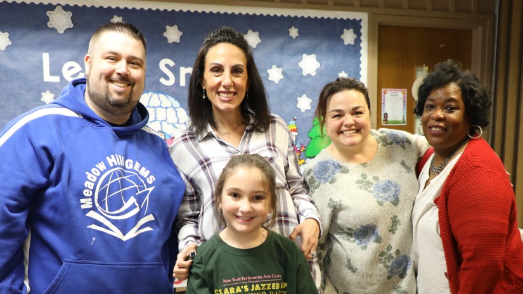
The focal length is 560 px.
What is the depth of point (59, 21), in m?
3.410
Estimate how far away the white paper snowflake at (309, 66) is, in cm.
392.8
